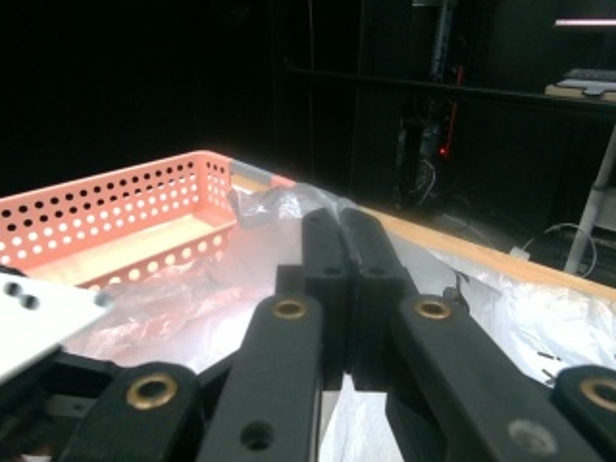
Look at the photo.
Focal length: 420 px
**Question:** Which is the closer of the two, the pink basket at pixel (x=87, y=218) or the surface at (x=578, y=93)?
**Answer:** the pink basket at pixel (x=87, y=218)

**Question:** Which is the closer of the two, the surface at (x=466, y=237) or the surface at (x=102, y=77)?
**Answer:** the surface at (x=102, y=77)

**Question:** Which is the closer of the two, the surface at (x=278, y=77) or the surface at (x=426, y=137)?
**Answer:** the surface at (x=278, y=77)

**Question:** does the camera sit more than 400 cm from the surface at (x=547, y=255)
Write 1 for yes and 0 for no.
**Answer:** 0

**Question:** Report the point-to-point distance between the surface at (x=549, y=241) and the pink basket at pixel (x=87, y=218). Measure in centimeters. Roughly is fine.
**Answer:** 172 cm

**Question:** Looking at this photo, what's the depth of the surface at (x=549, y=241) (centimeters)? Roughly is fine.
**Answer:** 168 cm

